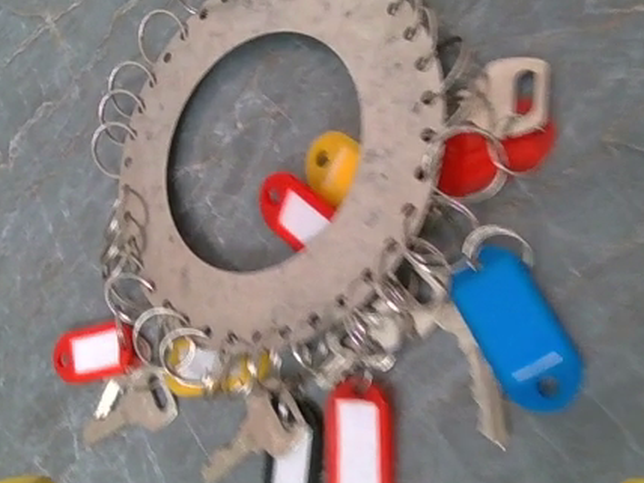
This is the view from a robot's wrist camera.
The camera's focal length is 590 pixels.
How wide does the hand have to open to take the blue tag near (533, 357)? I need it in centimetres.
~2.2 centimetres
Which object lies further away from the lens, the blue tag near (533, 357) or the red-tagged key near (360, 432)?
The red-tagged key
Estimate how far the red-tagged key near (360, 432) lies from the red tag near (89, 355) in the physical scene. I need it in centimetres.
~12.6 centimetres
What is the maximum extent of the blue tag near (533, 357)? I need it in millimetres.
~46 millimetres
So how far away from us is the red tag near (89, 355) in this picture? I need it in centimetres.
~24.4 centimetres
